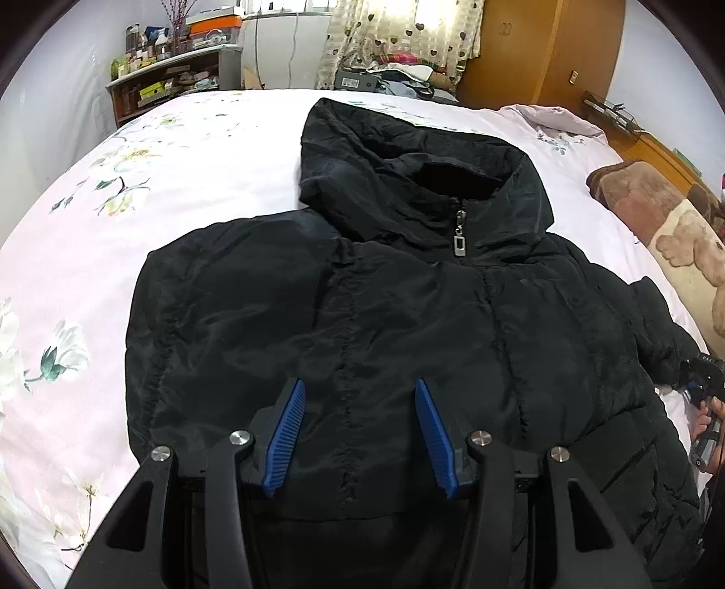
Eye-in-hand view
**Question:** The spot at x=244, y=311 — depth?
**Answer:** It's about 0.127 m away.

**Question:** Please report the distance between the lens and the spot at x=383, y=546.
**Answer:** It's about 0.086 m away.

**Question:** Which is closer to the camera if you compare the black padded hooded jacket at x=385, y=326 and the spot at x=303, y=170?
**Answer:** Closer: the black padded hooded jacket at x=385, y=326

